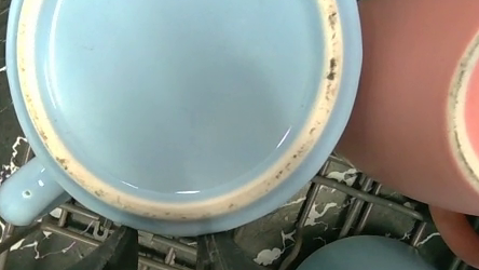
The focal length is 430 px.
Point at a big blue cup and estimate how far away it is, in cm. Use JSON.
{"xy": [183, 53], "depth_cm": 11.7}
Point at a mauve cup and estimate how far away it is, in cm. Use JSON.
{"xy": [440, 129], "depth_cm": 10.2}
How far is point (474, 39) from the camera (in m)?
0.094
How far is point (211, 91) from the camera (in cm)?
11.8
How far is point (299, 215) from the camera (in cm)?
22.2
